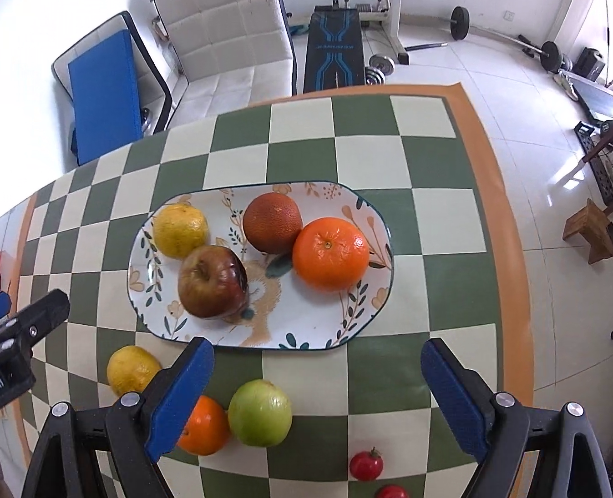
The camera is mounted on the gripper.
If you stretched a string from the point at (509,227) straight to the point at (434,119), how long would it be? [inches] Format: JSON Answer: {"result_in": 6.4}
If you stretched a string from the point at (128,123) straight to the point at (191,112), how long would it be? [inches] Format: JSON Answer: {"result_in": 8.5}
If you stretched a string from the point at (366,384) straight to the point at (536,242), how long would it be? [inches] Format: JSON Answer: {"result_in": 45.5}
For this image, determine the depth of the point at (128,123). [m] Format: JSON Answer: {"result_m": 0.704}
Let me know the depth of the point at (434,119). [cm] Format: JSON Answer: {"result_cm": 30.3}
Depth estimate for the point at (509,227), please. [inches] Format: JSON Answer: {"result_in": 9.8}
